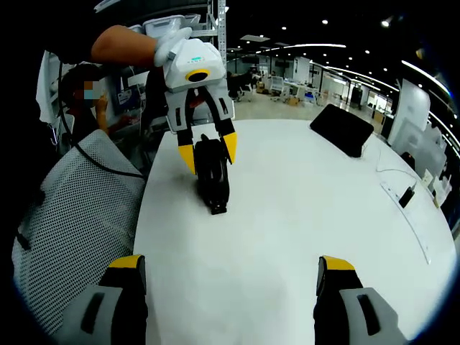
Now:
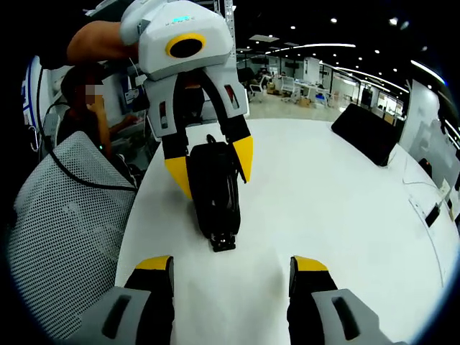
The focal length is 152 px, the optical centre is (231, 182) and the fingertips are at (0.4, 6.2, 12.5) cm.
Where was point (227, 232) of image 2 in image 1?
[221, 200]
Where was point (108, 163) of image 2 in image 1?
[123, 155]
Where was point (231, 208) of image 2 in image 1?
[223, 181]
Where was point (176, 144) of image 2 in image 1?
[186, 137]
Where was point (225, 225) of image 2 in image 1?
[219, 194]
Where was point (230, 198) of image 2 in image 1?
[222, 174]
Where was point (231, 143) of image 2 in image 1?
[222, 136]
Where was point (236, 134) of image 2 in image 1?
[225, 130]
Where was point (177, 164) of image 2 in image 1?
[187, 149]
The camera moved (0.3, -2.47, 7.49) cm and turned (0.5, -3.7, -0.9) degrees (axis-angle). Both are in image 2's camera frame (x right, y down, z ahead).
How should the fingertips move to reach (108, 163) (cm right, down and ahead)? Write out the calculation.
Same point in image 1: (123, 155)
Lens distortion: too large to triangulate
Depth by eye: about 21.0 cm
Right of the camera: about -22.3 cm
Down from the camera: about -3.4 cm
Offset = (right, down, depth) - fingertips = (-22.3, -3.4, 21.0) - (0.4, 6.2, 12.5) = (-22.7, -9.6, 8.5) cm
Between the fingers? no
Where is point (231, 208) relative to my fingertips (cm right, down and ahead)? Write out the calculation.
Same point in image 1: (223, 181)
Lens distortion: small
With the camera's turn undone = (223, 181) rotated by (-0.5, 3.7, 0.9) degrees = (233, 182)
Disparity in y = 182 - 208 = -26 px
Pixels from centre = 182 - 182 = 0 px
Depth = (focal length * move down - pixels from centre * move ahead) / disparity = (152 * (-2.47) - 0 * 7.49) / (-26) = (-375.44 - 0) / (-26) = -375.44 / (-26) = 14.4 cm
Right of the camera = (x - centre x) * depth / focal length = (231 - 231) * 14.4 / 152 = 0.0 cm
Down from the camera = (y - centre y) * depth / focal length = (208 - 182) * 14.4 / 152 = 2.5 cm
Offset = (right, down, depth) - fingertips = (0.0, 2.5, 14.4) - (0.4, 6.2, 12.5) = (-0.4, -3.7, 1.9) cm
Between the fingers? no
